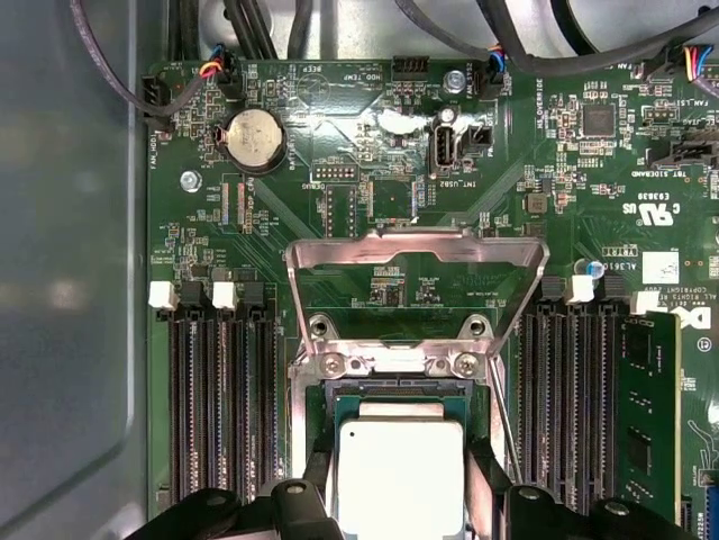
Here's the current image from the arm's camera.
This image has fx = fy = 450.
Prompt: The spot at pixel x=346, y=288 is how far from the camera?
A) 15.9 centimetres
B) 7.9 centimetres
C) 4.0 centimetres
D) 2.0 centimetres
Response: A)

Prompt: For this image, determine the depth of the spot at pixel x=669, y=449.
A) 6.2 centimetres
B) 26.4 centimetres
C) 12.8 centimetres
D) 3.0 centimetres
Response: C)

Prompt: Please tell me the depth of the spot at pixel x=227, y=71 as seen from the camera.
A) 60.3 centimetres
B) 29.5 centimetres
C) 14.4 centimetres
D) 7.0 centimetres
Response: C)

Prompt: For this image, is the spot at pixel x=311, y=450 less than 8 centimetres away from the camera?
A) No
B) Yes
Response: A)

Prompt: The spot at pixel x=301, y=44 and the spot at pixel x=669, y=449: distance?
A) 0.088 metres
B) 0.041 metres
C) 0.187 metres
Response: C)

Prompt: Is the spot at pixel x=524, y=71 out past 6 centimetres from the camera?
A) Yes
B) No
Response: A)

